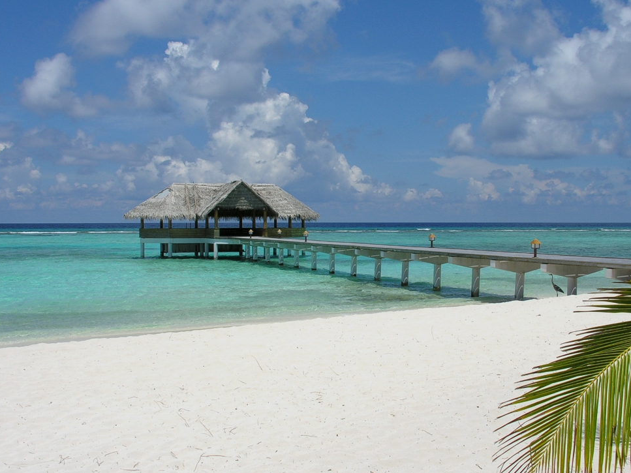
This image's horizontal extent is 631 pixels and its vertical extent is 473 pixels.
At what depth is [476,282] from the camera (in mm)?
13825

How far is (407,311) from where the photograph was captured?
9.15 metres

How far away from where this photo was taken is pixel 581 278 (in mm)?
17640

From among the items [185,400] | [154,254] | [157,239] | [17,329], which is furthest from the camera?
[154,254]

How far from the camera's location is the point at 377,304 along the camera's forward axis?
520 inches

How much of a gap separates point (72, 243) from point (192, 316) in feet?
133

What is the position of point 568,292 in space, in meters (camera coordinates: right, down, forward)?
(5.05, 1.12, 11.18)

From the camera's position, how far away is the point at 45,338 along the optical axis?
9499 mm

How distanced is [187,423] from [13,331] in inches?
276

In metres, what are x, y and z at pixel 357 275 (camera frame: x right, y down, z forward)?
(1.51, 1.39, 20.18)

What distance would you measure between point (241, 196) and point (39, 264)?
30.1 ft

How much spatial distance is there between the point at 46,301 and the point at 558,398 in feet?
45.7

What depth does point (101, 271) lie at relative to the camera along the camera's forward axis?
2228 centimetres

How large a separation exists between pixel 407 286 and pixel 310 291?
2.94 meters

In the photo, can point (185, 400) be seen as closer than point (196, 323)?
Yes

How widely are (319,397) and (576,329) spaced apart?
13.0 ft

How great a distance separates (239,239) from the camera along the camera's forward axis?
2650cm

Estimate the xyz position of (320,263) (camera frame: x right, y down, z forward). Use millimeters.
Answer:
(227, 1324, 27411)

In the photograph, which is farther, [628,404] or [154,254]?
[154,254]

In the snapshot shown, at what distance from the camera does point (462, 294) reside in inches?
574

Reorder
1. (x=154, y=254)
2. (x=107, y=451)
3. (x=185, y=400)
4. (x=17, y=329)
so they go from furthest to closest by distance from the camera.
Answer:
1. (x=154, y=254)
2. (x=17, y=329)
3. (x=185, y=400)
4. (x=107, y=451)

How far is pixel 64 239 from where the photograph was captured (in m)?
54.5

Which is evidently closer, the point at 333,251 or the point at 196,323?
the point at 196,323
